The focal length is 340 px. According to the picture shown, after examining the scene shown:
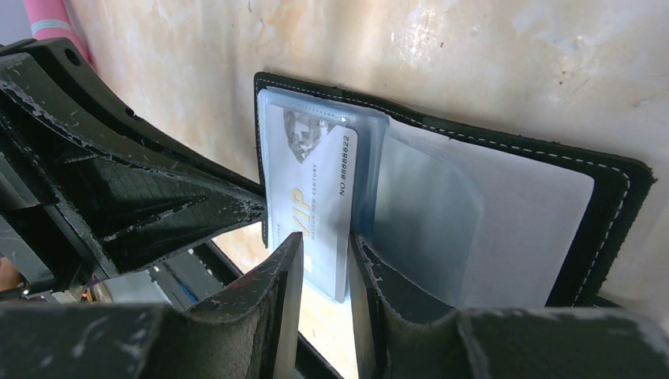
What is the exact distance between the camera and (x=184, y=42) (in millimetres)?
220

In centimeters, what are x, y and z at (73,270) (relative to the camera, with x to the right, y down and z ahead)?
(-11.5, 3.5, 14.8)

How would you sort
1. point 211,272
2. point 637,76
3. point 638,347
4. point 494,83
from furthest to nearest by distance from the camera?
point 211,272, point 494,83, point 637,76, point 638,347

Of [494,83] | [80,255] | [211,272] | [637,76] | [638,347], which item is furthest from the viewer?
[211,272]

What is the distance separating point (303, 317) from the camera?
0.700 ft

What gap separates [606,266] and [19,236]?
19.7 cm

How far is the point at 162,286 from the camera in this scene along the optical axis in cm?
39.5

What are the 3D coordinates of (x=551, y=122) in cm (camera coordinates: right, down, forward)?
(6.0, -1.9, 9.4)

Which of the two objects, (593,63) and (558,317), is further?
(593,63)

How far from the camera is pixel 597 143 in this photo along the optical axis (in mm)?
88

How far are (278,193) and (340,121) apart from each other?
56 mm

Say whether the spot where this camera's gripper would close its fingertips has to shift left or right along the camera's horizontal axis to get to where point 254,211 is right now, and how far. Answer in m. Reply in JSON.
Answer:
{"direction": "left", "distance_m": 0.038}

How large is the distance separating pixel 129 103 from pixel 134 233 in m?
0.215

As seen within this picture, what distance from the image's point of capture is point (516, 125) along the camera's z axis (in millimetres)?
100

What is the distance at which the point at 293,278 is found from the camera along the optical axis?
111mm

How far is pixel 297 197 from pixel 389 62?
0.071 metres

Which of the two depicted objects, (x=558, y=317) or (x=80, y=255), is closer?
(x=558, y=317)

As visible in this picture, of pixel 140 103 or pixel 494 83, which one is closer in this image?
pixel 494 83

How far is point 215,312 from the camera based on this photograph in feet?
0.219

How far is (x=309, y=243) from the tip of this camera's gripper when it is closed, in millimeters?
19

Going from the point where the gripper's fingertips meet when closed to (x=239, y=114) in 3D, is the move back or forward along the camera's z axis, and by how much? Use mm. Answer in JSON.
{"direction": "forward", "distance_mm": 50}

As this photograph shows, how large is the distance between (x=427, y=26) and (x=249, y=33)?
10.0 cm

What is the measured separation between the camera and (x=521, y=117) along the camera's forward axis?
99 mm

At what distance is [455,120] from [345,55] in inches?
2.05

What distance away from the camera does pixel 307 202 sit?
0.511ft

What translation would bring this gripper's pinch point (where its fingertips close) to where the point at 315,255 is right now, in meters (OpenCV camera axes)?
(-0.005, 0.010, 0.016)

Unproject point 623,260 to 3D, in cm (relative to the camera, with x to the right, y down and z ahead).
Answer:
(7.8, 1.8, 9.1)
